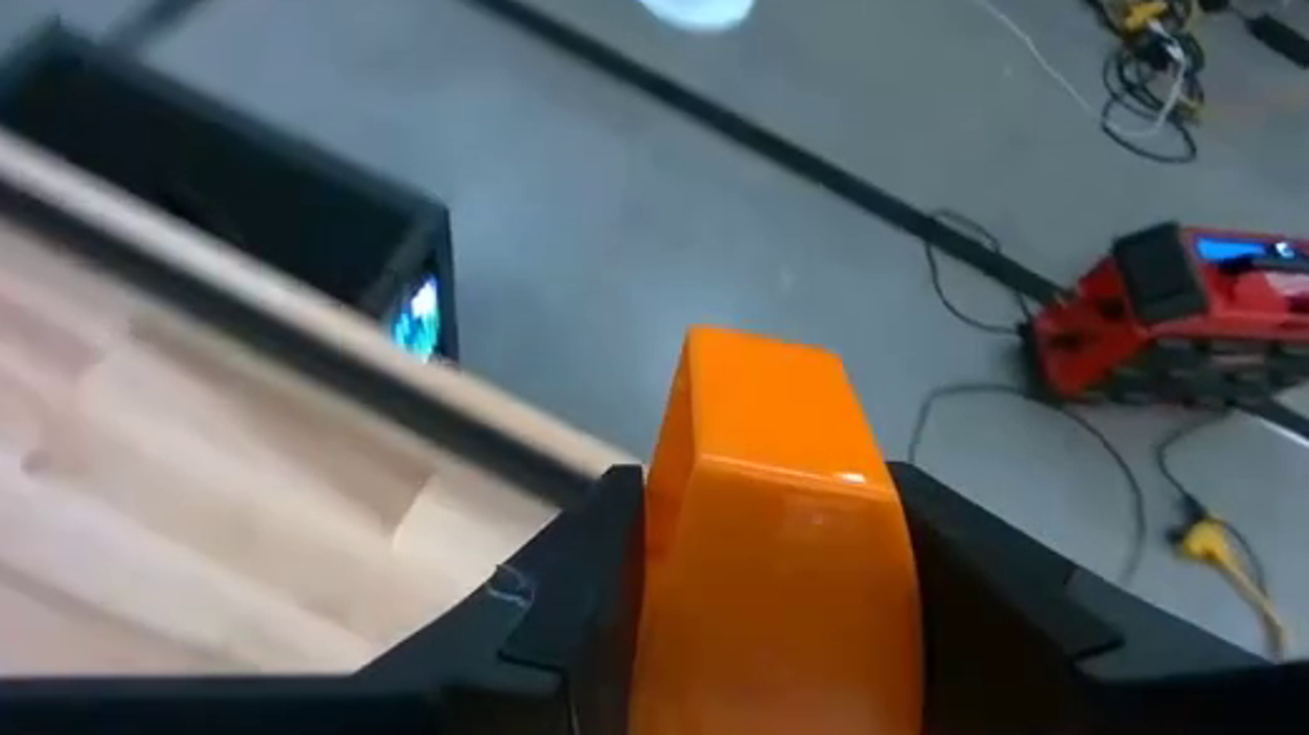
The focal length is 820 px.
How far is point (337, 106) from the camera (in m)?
1.518
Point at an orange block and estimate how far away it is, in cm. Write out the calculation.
Location: (776, 553)
Endpoints: (645, 575), (916, 575)
Size in the image = 916 − 645 = 271 px
Real size ≈ 2.9 cm
Distance = focal length × real size ÷ size in the image = 820 × 2.9 ÷ 271 = 8.8 cm
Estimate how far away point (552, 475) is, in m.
0.420
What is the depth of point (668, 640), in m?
0.086
